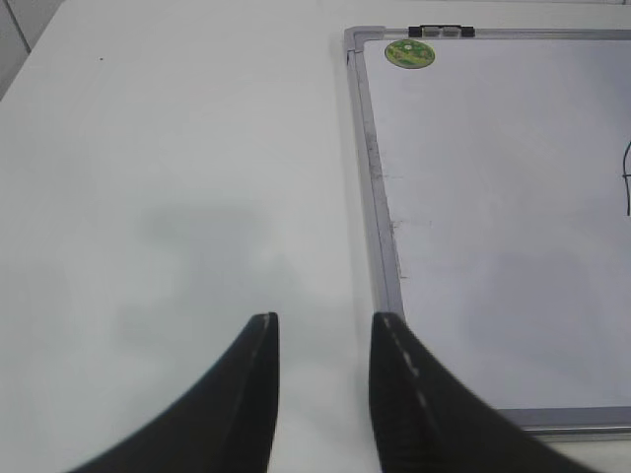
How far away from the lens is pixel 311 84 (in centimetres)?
50.9

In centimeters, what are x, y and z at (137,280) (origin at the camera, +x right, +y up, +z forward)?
(-13.0, -4.4, 35.6)

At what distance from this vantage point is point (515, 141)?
1.510 ft

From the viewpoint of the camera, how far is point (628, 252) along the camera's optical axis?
0.38 metres

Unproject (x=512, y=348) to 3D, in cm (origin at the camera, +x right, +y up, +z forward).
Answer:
(13.3, -8.7, 33.0)

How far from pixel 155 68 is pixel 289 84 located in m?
0.14

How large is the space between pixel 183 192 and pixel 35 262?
0.12 meters

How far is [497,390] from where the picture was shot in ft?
1.02

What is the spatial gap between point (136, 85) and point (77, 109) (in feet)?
0.20

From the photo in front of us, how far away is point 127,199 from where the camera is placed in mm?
403

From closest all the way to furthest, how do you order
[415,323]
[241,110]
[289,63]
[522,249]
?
[415,323]
[522,249]
[241,110]
[289,63]

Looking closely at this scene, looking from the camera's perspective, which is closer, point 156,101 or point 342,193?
point 342,193

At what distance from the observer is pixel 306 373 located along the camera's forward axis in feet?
1.04

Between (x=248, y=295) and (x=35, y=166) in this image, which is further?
(x=35, y=166)

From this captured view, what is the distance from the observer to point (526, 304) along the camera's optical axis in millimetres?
352

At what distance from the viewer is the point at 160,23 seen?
0.57 m

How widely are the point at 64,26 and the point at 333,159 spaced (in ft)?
1.21

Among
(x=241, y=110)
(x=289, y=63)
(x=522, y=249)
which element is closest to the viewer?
(x=522, y=249)

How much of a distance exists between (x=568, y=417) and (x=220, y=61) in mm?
453

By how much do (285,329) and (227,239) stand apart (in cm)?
9.0

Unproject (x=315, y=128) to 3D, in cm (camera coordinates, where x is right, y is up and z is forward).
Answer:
(0.0, 8.8, 46.6)

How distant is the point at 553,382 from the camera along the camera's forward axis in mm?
316

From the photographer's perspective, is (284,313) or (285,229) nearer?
(284,313)
